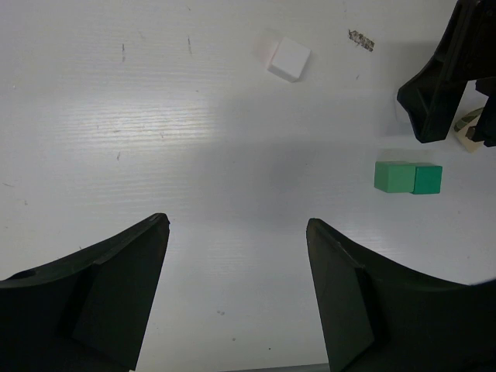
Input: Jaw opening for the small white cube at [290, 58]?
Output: Approximately 29 millimeters
